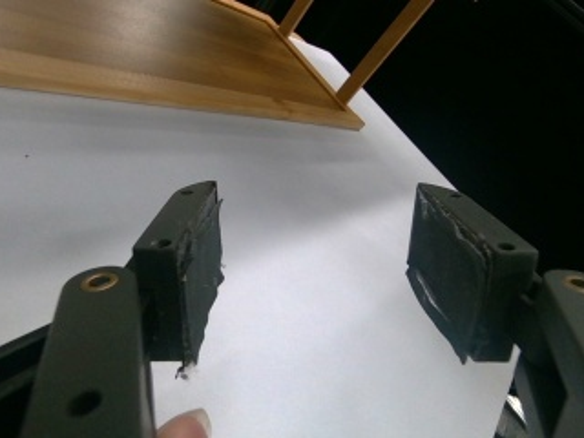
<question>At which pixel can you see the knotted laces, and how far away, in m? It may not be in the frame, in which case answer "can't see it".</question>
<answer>can't see it</answer>
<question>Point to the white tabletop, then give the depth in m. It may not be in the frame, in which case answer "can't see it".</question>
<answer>42,172, 0.18 metres</answer>
